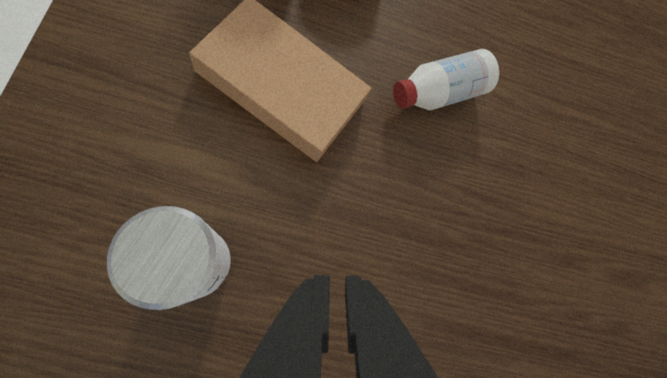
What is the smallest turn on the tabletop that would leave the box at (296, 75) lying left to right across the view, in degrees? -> Roughly 35 degrees.
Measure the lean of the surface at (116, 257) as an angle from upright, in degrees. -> Roughly 89 degrees.
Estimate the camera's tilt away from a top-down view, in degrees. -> Roughly 18 degrees.
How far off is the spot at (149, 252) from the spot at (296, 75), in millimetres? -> Roughly 228 millimeters.
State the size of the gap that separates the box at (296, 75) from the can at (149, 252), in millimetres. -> Roughly 123 millimeters.
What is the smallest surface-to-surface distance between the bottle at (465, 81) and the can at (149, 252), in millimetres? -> Roughly 240 millimeters.
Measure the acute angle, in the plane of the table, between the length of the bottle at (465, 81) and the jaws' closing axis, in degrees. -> Roughly 23 degrees.
